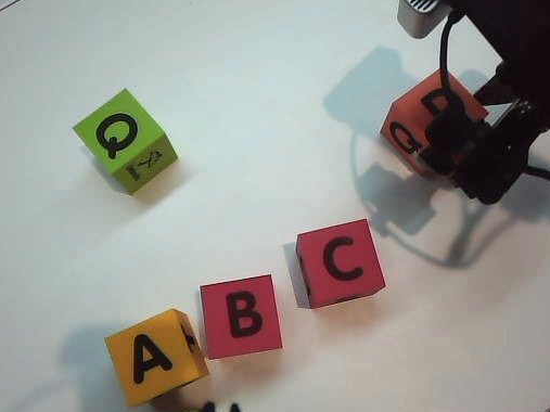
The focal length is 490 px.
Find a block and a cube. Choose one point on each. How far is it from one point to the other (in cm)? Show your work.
Block: at (156, 357), depth ≈ 33.1 cm
Cube: at (337, 256), depth ≈ 34.5 cm
Offset in the image plane ≈ 14.0 cm
Depth offset = 34.5 - 33.1 = 1.4 cm
Straight-line distance = √(offset in the image plane² + depth offset²) = √(14.0² + 1.4²) = 14.1 cm
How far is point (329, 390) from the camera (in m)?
0.369
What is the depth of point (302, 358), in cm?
37.6
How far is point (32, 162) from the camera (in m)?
0.426
